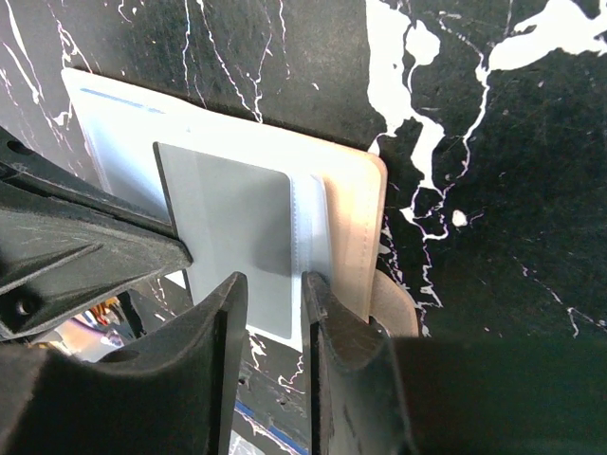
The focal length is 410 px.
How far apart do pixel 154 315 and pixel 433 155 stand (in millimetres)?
265

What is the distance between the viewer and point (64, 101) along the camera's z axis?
20.2cm

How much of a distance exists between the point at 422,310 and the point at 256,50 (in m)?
0.093

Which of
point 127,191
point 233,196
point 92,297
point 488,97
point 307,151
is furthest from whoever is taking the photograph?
point 127,191

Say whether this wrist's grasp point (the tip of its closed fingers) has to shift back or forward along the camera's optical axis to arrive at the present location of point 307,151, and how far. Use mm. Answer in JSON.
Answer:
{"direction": "back", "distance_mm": 30}

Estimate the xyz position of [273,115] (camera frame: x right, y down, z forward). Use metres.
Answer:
(-0.009, -0.034, 0.125)

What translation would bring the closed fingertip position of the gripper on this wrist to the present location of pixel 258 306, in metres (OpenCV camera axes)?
(-0.007, 0.015, 0.025)

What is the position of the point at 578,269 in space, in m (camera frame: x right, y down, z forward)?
(0.063, 0.010, 0.095)

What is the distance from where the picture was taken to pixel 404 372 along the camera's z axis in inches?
1.37

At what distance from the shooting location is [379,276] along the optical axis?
13.3cm

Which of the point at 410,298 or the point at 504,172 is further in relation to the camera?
the point at 410,298

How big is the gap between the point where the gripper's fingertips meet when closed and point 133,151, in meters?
0.083

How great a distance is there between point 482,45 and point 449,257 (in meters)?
0.055

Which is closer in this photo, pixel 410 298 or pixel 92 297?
pixel 410 298

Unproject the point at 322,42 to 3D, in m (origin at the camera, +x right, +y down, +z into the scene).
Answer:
(0.005, -0.046, 0.102)

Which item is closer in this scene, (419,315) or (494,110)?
(494,110)

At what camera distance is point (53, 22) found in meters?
0.170

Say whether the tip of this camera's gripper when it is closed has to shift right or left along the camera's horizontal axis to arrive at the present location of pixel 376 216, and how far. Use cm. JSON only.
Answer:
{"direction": "right", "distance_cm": 3.2}

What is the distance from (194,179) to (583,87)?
118 mm

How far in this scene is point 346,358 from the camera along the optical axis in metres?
0.069

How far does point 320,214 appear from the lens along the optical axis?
0.127 meters

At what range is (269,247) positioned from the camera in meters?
0.149

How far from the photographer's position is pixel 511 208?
0.097 metres

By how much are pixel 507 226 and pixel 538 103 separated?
0.098ft

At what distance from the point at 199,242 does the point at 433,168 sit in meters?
0.102

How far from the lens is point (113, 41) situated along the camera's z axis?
0.152 metres

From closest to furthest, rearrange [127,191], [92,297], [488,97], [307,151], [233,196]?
[488,97], [307,151], [233,196], [92,297], [127,191]
